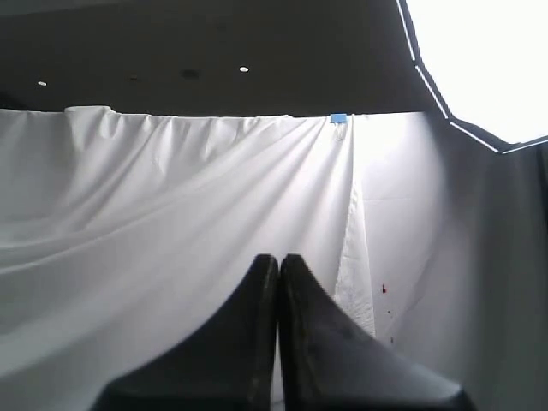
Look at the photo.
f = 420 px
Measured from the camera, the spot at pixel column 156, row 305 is 1.3 m away.
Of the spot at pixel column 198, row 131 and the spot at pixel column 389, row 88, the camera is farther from the spot at pixel column 389, row 88.
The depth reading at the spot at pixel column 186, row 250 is 1.3 m.
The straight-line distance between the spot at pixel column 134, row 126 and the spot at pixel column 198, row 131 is 0.2 m.
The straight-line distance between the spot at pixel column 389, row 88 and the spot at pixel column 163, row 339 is 3.2 m.
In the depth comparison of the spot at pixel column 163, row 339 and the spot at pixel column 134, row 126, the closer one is the spot at pixel column 163, row 339.
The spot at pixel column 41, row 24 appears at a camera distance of 3.4 m.
